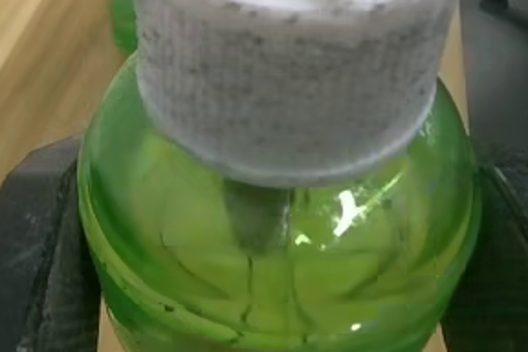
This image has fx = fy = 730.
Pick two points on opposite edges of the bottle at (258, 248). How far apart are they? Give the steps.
Physical span: about 3.8 cm
Endpoints: (84, 230), (465, 270)
Apparent span = sqrt((465 - 84)^2 + (270 - 230)^2) = 383 px
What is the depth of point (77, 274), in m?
0.07
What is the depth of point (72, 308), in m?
0.07
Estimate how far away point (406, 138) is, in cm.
6.1
